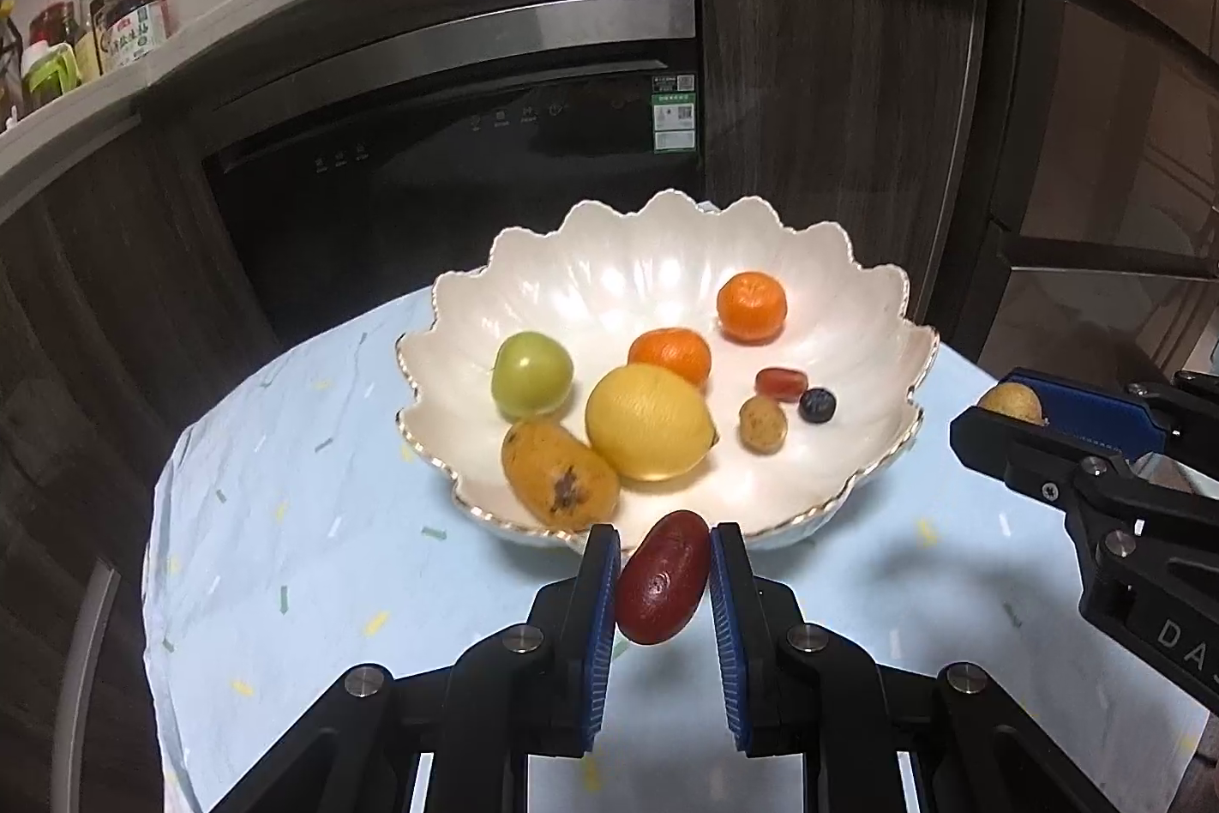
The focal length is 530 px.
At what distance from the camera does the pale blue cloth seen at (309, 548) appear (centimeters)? Estimated at 24.0cm.
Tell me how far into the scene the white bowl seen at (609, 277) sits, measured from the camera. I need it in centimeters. Roughly 36.3cm.
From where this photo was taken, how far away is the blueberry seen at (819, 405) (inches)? Maybe 11.0in.
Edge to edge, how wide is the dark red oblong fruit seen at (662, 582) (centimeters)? About 1.8cm across.
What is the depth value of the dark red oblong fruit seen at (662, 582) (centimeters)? 10.8cm from the camera.
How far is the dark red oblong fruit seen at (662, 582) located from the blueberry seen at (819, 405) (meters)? My estimate is 0.196m.
